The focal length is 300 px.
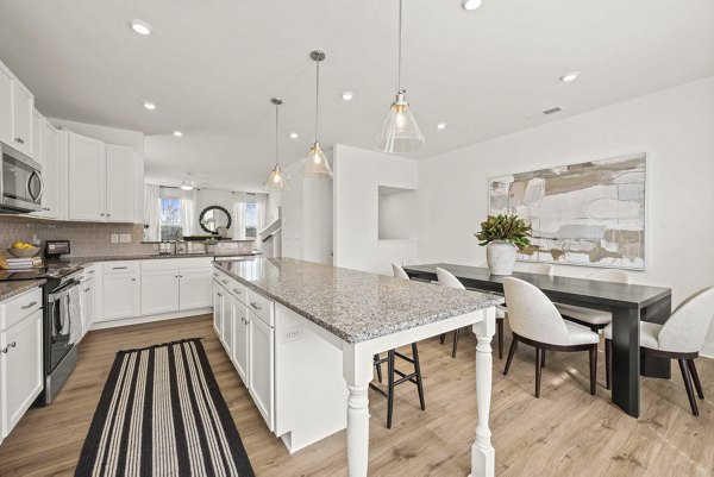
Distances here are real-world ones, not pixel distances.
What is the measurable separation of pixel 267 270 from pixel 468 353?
204 cm

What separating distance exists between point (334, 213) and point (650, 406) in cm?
370

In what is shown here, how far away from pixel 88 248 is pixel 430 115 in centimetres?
458

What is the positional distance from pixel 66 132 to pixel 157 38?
2080 mm

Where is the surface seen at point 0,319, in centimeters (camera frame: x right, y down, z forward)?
(-184, 42, 154)

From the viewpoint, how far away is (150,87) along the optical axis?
9.14ft

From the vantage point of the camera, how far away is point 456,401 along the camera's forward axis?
207cm

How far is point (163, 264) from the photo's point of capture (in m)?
3.89

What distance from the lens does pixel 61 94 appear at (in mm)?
2908

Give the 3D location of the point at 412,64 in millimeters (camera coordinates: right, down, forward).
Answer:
(454, -1426, 2445)

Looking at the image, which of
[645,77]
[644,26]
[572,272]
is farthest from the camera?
[572,272]

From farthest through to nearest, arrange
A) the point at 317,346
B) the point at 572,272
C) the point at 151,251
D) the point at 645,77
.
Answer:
1. the point at 151,251
2. the point at 572,272
3. the point at 645,77
4. the point at 317,346

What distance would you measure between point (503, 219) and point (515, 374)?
1.36m

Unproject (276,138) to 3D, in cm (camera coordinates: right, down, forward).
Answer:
(-117, -145, 433)

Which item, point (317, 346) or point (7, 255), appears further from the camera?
point (7, 255)

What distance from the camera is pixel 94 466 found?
4.91 ft

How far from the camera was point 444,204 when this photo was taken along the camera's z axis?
507 centimetres

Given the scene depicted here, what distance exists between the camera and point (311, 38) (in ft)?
6.93

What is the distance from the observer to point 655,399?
2.06 m

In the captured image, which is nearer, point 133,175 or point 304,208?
point 133,175

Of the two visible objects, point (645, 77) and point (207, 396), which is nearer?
point (207, 396)

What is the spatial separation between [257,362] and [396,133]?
63.1 inches

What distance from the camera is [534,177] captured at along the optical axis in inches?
151
